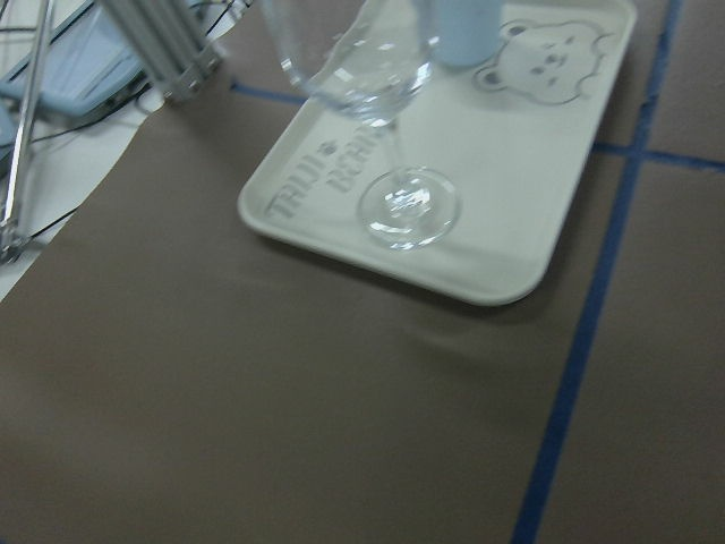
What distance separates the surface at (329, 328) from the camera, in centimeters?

34.3

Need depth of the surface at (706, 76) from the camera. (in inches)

14.2

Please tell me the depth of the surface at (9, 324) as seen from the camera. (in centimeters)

42.2

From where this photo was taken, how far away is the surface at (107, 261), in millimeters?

423

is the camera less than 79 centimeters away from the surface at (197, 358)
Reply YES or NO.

YES.

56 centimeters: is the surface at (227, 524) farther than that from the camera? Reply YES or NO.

NO.

